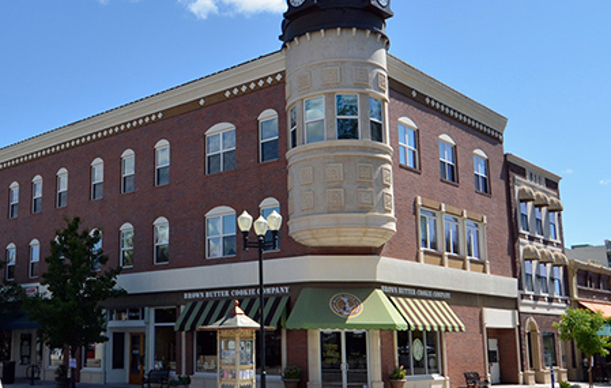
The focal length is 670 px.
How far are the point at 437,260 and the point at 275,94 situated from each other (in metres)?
9.49

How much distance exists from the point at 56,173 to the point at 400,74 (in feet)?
60.5

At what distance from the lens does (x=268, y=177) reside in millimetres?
25847

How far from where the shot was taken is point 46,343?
87.3ft

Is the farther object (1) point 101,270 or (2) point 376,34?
(1) point 101,270

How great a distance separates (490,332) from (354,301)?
11405mm

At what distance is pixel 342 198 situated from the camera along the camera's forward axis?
23551mm

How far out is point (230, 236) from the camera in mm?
26596

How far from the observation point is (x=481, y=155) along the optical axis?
33168 mm

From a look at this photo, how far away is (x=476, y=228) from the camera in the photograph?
31730mm

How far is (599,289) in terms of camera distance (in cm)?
4394

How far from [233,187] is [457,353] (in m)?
11.5

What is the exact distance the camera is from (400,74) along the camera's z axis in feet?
90.2

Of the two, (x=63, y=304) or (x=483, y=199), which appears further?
(x=483, y=199)

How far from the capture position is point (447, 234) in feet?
96.2

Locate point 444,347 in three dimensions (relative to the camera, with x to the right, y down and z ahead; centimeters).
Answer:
(548, 614, 2728)

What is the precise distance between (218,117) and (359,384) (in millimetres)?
12089

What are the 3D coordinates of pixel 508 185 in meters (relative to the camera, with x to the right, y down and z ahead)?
(10.00, -0.35, 35.11)

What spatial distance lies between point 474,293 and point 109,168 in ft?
58.0

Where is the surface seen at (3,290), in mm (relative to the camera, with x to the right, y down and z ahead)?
(-15572, 4943, 33023)

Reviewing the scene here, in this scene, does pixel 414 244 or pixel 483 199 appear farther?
pixel 483 199
